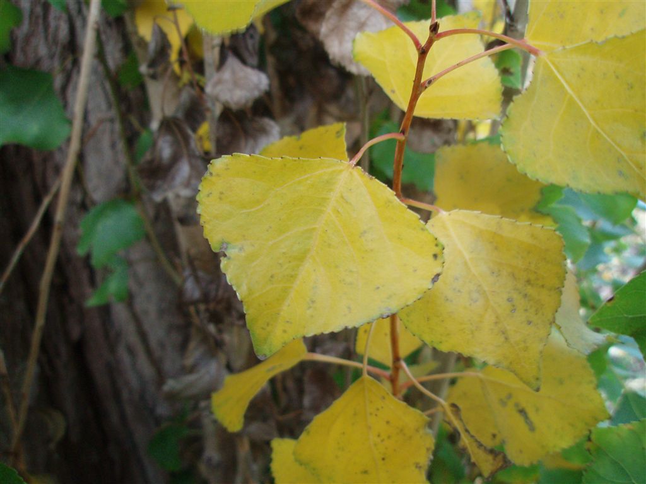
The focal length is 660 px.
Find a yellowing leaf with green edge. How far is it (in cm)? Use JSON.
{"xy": [312, 245], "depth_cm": 17.0}
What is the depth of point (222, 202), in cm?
17.2
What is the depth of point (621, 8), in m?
0.181
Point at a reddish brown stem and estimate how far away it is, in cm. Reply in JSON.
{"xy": [411, 108], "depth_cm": 18.4}
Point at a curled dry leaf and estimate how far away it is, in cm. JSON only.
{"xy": [173, 162], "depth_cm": 28.1}
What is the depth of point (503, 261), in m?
0.183
